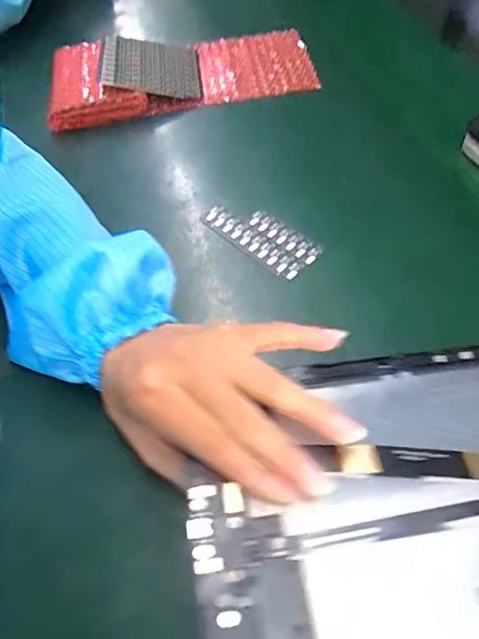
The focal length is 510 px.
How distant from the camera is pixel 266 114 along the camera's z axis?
2.430 ft

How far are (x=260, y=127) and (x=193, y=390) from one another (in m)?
0.61

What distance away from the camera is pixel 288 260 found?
378mm

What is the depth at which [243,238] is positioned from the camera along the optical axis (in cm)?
39.4

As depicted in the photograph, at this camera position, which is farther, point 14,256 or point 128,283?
point 14,256

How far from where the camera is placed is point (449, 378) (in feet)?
0.89

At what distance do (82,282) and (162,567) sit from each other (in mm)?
161

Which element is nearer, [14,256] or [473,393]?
[473,393]

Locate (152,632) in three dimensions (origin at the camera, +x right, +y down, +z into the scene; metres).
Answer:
(-0.044, 0.159, 0.259)

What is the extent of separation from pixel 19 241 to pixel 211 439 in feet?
0.60

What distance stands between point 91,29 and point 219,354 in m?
0.62

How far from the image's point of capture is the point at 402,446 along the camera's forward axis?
0.816 ft

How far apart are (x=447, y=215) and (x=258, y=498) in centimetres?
36.9

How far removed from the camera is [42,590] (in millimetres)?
273

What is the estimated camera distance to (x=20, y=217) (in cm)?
31.8

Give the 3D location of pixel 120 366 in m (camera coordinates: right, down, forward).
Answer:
(-0.062, 0.024, 0.263)

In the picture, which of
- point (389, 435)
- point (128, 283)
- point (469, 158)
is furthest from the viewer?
point (469, 158)

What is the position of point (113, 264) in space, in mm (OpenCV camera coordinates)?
(-71, -31, 284)

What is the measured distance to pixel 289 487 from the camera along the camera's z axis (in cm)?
22.9

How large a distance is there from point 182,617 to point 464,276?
387 millimetres

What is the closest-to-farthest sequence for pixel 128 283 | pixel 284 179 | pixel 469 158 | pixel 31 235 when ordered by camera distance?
pixel 128 283 < pixel 31 235 < pixel 469 158 < pixel 284 179

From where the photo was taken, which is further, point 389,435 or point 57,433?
point 57,433

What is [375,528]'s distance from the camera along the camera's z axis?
222 mm
